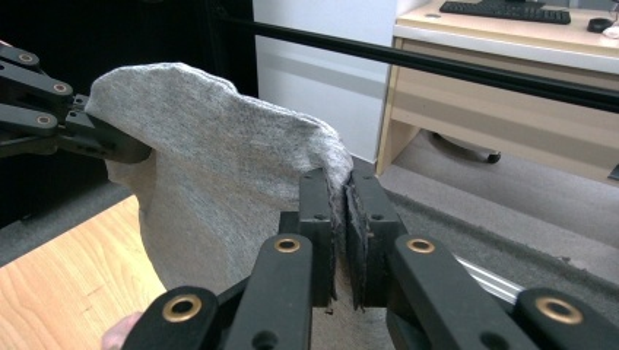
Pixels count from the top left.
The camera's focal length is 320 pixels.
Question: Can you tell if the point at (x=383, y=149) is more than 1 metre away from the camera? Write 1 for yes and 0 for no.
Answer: 1

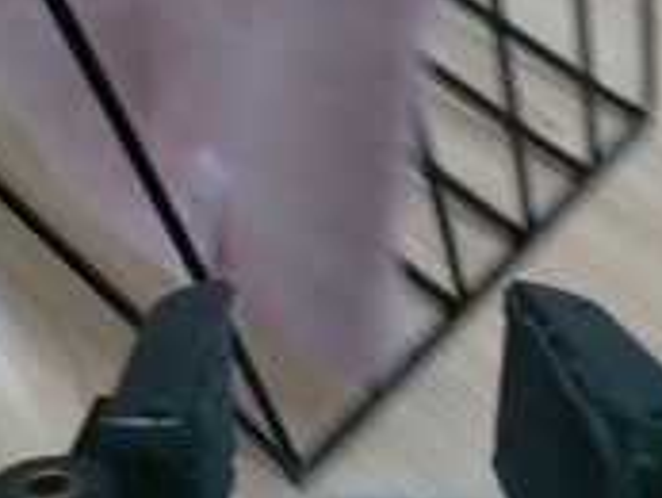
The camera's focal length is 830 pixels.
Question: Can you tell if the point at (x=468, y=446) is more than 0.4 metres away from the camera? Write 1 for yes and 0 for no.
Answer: 0

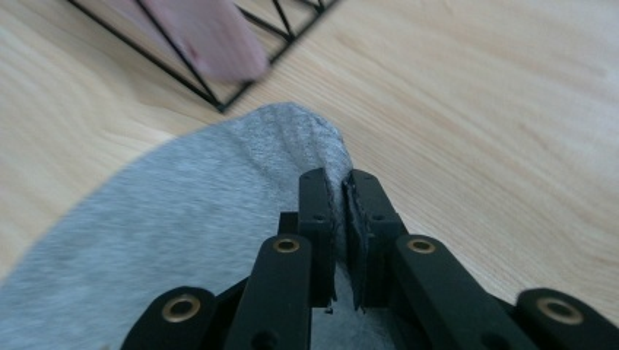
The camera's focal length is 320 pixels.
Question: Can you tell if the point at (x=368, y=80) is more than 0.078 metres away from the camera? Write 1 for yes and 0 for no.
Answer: 1

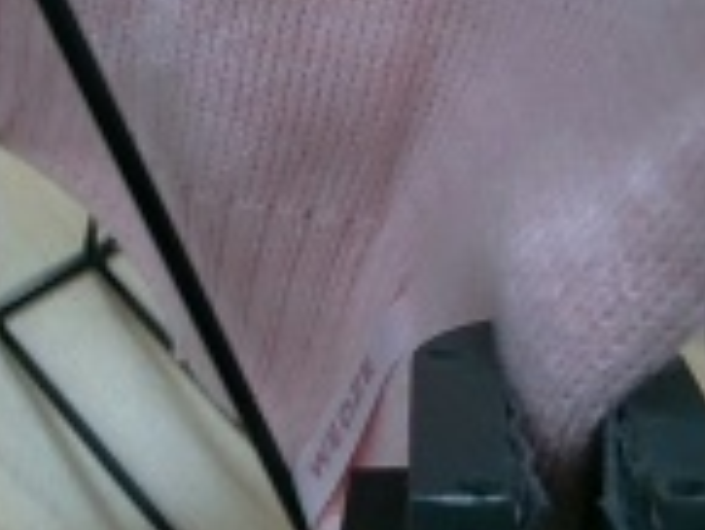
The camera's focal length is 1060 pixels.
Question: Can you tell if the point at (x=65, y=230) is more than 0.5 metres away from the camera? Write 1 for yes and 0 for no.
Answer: 0

